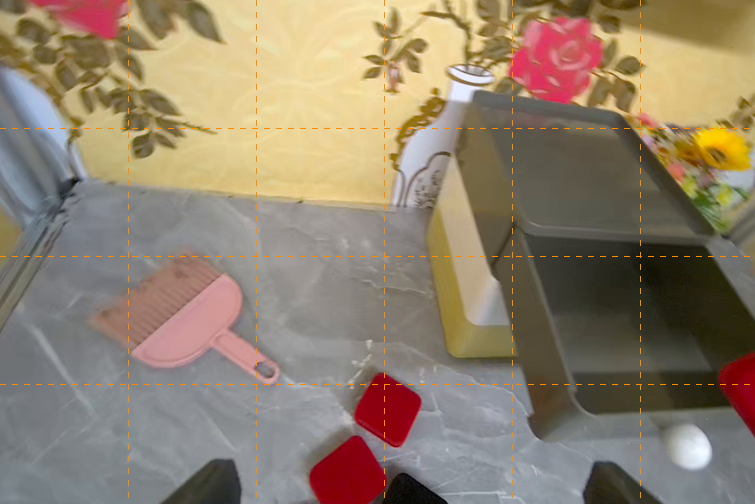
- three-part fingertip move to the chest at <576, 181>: Right: 164 millimeters; up: 1 millimeter; forward: 290 millimeters
